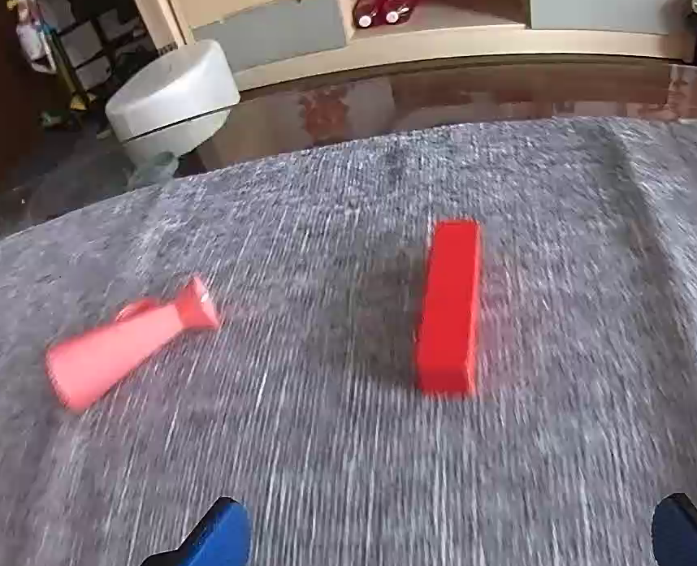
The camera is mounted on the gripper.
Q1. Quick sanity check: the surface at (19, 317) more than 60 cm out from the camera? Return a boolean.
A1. false

